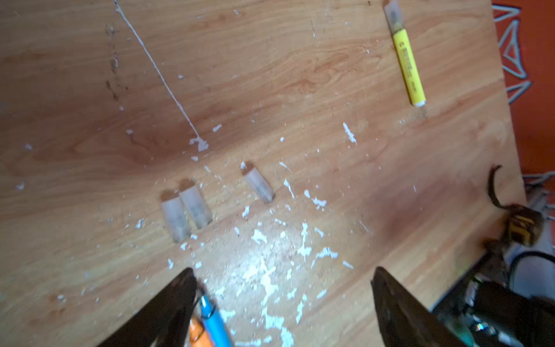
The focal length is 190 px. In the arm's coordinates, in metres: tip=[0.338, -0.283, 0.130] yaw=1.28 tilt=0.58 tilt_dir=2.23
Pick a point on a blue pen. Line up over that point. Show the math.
Blue pen: pixel (211, 316)
Going straight down, the gripper lands at: (240, 219)
Offset right in the picture ≈ -0.029 m
Offset up in the picture ≈ -0.081 m
Picture right, in the arm's axes = (cos(yaw), sin(yaw)) = (cos(1.28), sin(1.28)) = (0.287, 0.958)
Picture up, in the arm's axes = (-sin(yaw), cos(yaw)) = (-0.958, 0.287)
Move = offset right × picture right + offset up × picture up = -0.029 × (0.287, 0.958) + (-0.081) × (-0.958, 0.287) = (0.069, -0.051) m
New position = tip + move = (0.338, -0.283) + (0.069, -0.051) = (0.407, -0.334) m
Distance to move = √(0.069² + (-0.051)²) = 0.086 m
Lined up before moving (within 0.02 m)? 0.086 ≥ 0.02, so no
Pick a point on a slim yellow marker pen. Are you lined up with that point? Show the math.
Slim yellow marker pen: pixel (394, 15)
Going straight down, the gripper lands at: (240, 219)
Offset right in the picture ≈ 0.200 m
Offset up in the picture ≈ 0.237 m
Picture right, in the arm's axes = (cos(yaw), sin(yaw)) = (cos(1.28), sin(1.28)) = (0.287, 0.958)
Picture up, in the arm's axes = (-sin(yaw), cos(yaw)) = (-0.958, 0.287)
Move = offset right × picture right + offset up × picture up = 0.200 × (0.287, 0.958) + 0.237 × (-0.958, 0.287) = (-0.170, 0.260) m
New position = tip + move = (0.338, -0.283) + (-0.170, 0.260) = (0.168, -0.023) m
Distance to move = √((-0.170)² + 0.260²) = 0.311 m
Lined up (within 0.02 m)? 0.311 ≥ 0.02, so no
